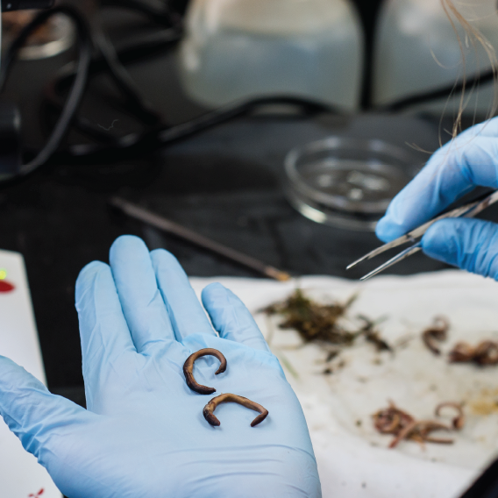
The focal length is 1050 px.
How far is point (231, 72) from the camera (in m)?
0.826
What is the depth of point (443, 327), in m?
0.599
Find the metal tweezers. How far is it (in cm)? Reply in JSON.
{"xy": [423, 228], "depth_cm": 53.8}
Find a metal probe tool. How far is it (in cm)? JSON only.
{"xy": [198, 238], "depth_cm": 64.6}
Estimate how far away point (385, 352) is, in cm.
58.3
